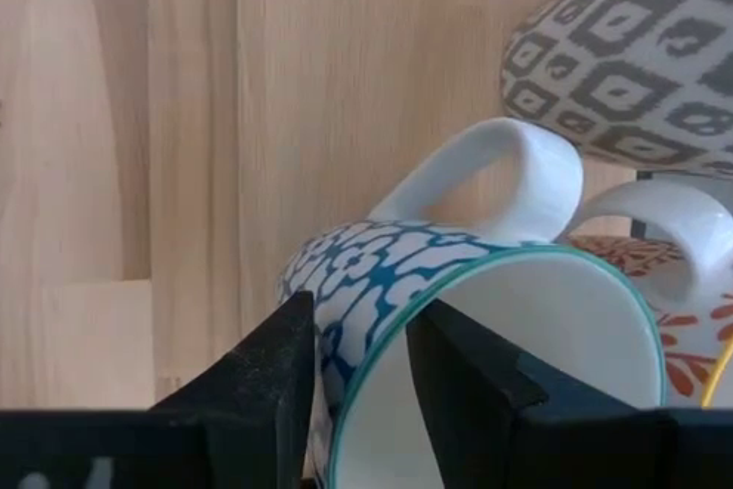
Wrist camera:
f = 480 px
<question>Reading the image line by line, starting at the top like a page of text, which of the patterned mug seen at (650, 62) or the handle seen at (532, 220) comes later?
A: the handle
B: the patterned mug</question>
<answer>A</answer>
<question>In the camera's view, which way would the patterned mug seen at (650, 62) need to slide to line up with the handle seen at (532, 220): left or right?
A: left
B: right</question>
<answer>A</answer>
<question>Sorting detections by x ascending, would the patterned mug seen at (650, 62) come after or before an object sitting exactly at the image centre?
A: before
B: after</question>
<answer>B</answer>
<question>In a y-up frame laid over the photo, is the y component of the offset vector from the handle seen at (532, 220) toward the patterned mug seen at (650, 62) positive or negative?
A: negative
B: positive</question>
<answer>B</answer>
